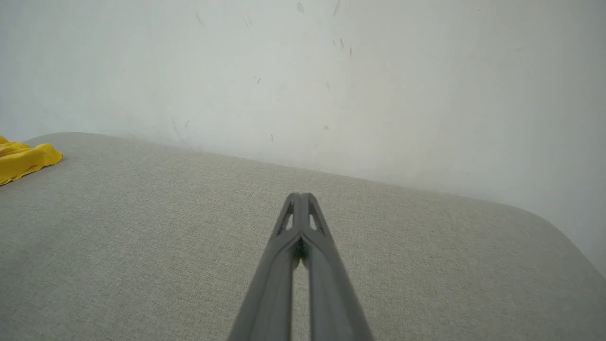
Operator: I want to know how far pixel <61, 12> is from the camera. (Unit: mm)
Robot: 510 millimetres
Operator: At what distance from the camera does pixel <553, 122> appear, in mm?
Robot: 390 millimetres
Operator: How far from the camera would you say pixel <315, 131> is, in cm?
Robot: 51.6 centimetres
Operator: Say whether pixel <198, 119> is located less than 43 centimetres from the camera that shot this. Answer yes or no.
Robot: No
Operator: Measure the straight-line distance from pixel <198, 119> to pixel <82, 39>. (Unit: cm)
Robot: 32.8 centimetres
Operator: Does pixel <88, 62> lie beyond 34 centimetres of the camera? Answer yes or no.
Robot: Yes
